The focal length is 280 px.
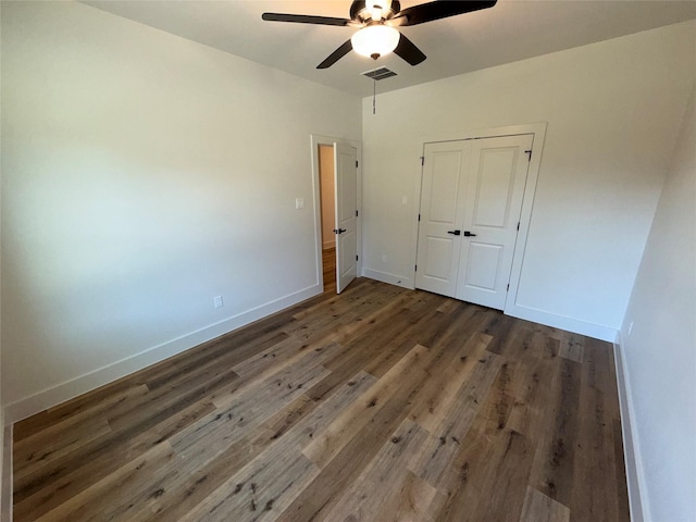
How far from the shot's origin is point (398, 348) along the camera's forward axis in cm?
269

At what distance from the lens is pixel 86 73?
188 centimetres

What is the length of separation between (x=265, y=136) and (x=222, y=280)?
1551mm

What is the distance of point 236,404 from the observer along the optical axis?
2.05 m

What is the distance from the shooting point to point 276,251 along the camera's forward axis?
10.8 ft

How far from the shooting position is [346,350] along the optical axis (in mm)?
2664

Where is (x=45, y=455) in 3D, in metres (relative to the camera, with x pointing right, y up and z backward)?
(-1.80, -1.16, -1.68)

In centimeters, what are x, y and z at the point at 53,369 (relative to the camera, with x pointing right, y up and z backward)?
(-211, -78, -203)

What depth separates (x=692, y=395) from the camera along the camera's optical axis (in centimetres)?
111

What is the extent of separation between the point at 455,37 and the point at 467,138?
115 centimetres

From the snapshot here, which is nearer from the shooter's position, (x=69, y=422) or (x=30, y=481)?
(x=30, y=481)

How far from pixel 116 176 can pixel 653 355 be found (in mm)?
3754

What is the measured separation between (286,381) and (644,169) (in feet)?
11.4

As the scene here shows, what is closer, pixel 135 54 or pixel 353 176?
pixel 135 54

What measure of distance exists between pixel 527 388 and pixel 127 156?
352 cm

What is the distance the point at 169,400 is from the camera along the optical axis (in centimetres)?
209

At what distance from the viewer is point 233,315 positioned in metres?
3.01

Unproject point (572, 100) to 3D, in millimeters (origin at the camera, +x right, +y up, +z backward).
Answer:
(2058, 1470, -2584)

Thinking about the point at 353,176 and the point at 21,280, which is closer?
the point at 21,280

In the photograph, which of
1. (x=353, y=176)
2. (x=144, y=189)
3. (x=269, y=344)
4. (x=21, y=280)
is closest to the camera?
(x=21, y=280)

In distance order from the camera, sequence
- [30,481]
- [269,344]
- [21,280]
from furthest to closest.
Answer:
[269,344]
[21,280]
[30,481]

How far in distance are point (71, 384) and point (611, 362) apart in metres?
4.38

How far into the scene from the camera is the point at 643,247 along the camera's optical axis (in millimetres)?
2477
